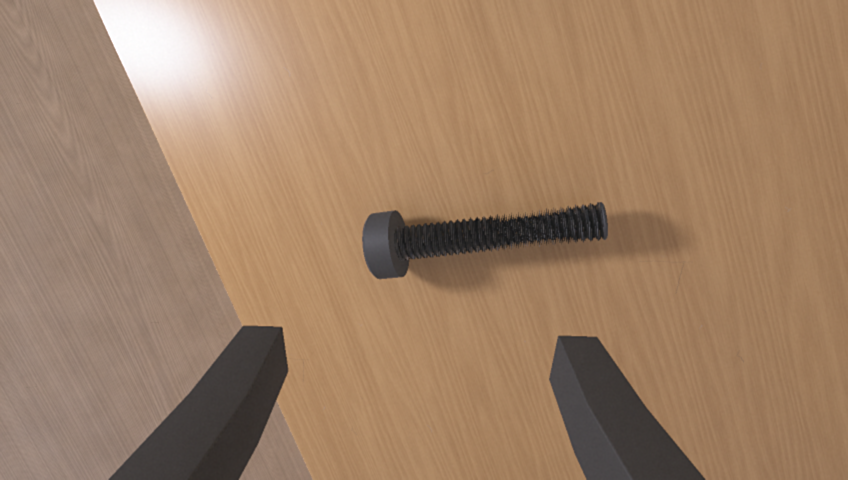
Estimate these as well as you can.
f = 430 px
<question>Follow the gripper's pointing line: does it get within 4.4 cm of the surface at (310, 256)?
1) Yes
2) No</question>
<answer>2) No</answer>
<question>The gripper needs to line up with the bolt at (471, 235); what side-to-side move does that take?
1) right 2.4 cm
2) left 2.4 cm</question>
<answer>1) right 2.4 cm</answer>
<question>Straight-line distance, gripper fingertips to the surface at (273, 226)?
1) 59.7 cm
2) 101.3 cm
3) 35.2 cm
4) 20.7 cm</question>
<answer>4) 20.7 cm</answer>
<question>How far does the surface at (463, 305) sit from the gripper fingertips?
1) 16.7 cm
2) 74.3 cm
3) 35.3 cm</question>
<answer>1) 16.7 cm</answer>
